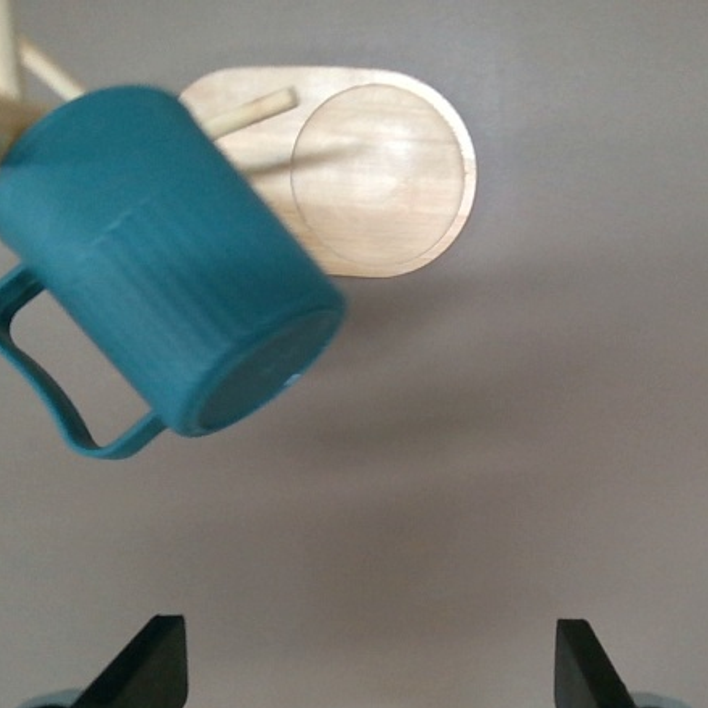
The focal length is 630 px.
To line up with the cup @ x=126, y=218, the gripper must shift left.
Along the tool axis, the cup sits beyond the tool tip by 0.032 meters.
